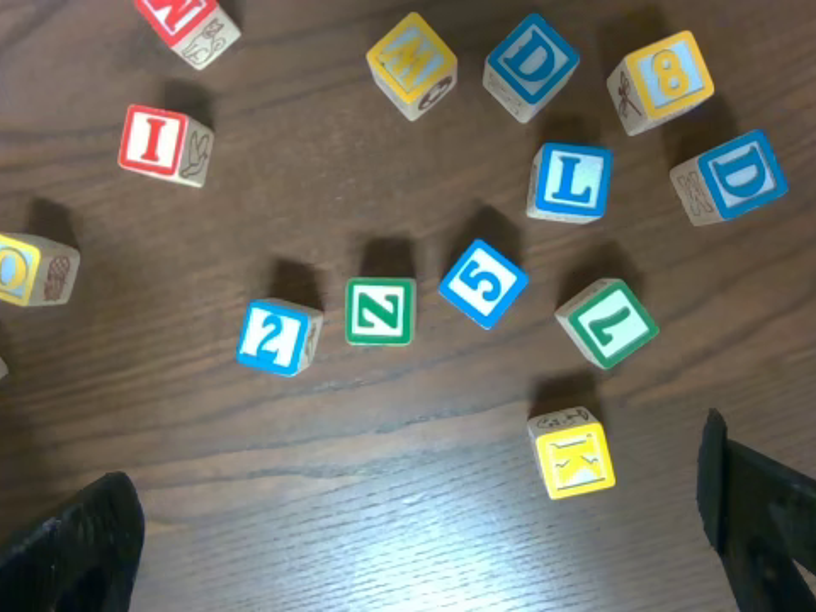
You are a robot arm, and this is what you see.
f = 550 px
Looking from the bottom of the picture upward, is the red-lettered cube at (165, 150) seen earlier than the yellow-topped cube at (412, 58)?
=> yes
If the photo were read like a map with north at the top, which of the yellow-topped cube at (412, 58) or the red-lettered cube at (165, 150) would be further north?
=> the yellow-topped cube
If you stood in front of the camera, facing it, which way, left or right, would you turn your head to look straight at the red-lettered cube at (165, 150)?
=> right
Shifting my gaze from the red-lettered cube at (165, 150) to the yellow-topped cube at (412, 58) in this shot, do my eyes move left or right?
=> right
